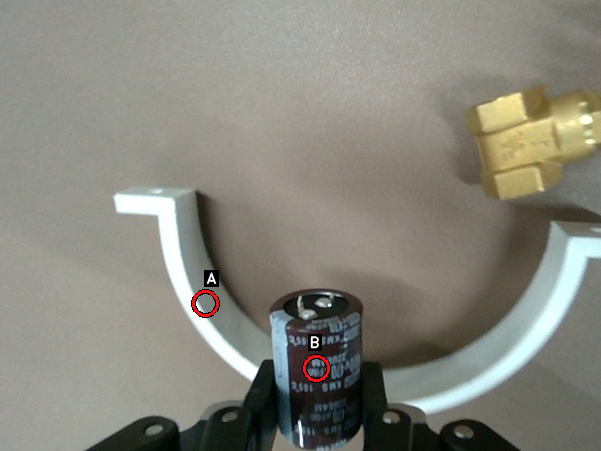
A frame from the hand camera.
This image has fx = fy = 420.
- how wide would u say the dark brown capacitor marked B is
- 0.028 meters or so.
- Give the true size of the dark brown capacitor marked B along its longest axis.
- Around 0.053 meters, longest side.
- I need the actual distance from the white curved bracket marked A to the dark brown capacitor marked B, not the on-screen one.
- Roughly 0.071 meters.
